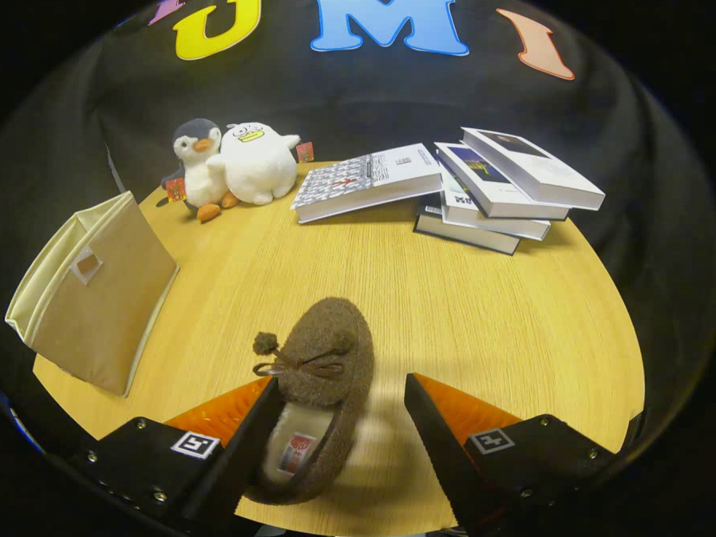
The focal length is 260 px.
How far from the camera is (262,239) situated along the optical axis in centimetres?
41.0

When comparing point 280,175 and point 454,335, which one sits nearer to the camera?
point 454,335

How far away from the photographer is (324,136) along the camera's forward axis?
583mm

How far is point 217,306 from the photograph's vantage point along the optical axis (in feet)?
1.043

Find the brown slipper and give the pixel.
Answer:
(318, 388)

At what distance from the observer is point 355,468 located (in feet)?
0.567

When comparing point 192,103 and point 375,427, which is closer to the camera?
point 375,427

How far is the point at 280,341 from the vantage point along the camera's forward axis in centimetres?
27.8

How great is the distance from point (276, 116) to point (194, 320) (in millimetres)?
588

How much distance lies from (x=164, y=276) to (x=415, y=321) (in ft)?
1.255

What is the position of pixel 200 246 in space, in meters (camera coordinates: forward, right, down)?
(0.420, -0.288, -0.050)

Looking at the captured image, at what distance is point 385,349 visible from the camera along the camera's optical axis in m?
0.259

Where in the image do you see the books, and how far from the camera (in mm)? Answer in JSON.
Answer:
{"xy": [446, 193], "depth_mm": 353}

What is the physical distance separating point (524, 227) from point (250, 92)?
2.310 feet

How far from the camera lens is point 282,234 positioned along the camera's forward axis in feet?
1.356

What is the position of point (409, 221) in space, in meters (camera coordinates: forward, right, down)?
(0.407, 0.083, -0.086)

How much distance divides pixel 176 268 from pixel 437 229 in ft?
1.417

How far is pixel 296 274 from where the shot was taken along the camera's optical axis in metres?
0.348

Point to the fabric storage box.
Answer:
[95,293]
